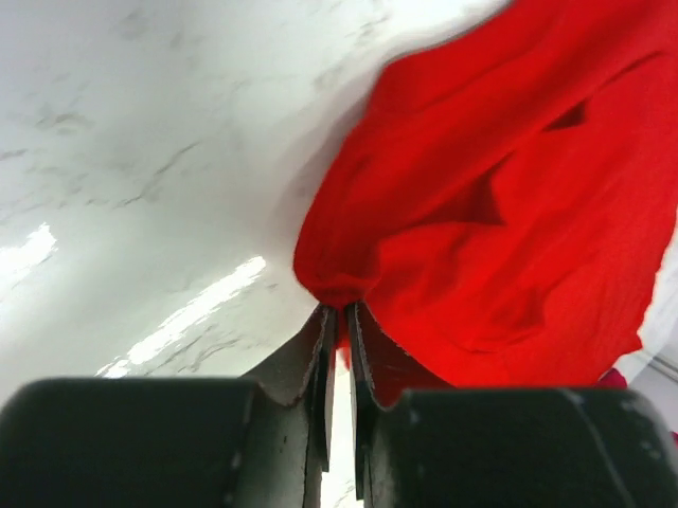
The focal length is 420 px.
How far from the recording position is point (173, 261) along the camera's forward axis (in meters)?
0.142

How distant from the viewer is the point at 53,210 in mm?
114

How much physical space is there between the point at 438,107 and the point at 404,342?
5.23 inches

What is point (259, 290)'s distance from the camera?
169 mm

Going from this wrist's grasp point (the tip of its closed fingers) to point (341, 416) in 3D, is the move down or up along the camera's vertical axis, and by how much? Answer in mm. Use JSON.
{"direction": "down", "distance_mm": 79}

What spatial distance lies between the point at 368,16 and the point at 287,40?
3.1cm

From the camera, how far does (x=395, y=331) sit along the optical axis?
23.2 cm

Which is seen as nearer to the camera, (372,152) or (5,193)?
(5,193)

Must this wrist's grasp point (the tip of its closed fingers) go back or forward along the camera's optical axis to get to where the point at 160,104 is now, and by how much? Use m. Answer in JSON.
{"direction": "back", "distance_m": 0.033}

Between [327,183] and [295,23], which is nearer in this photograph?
[295,23]

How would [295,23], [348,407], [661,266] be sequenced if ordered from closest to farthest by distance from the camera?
1. [295,23]
2. [348,407]
3. [661,266]

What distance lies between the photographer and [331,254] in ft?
0.581

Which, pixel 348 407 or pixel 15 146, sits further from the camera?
pixel 348 407

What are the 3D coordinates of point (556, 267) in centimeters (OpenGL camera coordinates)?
(16.3, -0.9, -31.8)

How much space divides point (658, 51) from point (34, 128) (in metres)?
0.307

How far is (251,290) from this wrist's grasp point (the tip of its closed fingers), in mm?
40

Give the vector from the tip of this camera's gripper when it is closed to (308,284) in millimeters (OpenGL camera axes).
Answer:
(-14, 6, -28)

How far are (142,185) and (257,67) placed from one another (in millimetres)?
50

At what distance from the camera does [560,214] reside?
27.6 cm

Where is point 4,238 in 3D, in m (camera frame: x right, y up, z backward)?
(-0.092, 0.005, -0.111)

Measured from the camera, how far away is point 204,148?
0.424 ft

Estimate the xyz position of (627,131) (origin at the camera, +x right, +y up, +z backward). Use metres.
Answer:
(0.188, 0.083, -0.274)

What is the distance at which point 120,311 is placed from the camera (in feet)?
0.456

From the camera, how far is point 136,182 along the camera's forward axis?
0.122 metres

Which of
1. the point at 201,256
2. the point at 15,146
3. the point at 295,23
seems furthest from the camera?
the point at 201,256

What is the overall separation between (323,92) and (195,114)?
0.146ft

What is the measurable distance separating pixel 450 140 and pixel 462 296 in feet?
0.341
